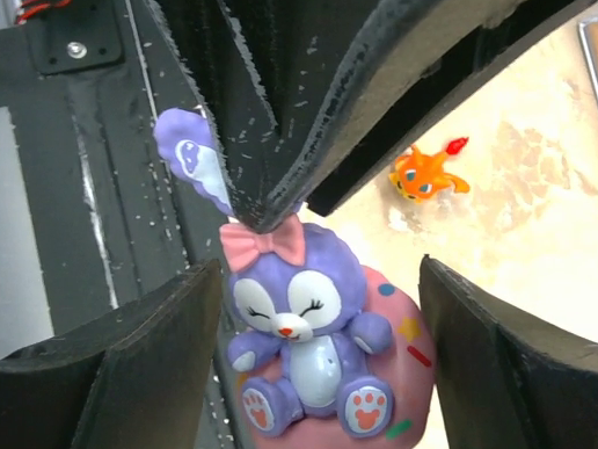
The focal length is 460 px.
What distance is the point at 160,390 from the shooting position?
0.307 ft

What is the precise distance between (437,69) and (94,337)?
2.97 inches

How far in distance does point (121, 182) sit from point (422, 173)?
243mm

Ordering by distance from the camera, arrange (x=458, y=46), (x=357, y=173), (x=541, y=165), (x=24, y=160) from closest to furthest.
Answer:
(x=458, y=46) → (x=357, y=173) → (x=24, y=160) → (x=541, y=165)

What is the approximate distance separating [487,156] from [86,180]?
34.9cm

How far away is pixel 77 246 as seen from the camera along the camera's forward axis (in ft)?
1.215

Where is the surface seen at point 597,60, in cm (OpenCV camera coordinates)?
(28.9, -15.8, 41.7)

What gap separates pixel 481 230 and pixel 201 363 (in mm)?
342

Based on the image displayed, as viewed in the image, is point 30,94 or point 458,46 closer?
point 458,46

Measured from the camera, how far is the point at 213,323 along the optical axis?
0.136 meters

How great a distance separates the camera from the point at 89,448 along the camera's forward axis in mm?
68

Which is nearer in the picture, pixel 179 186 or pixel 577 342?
pixel 577 342

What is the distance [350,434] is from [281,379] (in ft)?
0.073

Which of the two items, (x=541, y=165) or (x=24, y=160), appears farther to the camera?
(x=541, y=165)

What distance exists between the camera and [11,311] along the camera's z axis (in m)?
0.362

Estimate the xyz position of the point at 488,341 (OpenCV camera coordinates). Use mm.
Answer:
(35, 22, 82)

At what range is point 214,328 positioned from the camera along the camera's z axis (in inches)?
5.37

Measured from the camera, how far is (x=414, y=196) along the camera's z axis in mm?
357

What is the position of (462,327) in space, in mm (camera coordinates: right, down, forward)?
(36, 22, 98)

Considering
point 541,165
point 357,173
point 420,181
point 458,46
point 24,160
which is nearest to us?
point 458,46

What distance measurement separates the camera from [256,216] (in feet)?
0.330

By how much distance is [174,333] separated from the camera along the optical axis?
0.102m

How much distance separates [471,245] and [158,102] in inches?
11.90
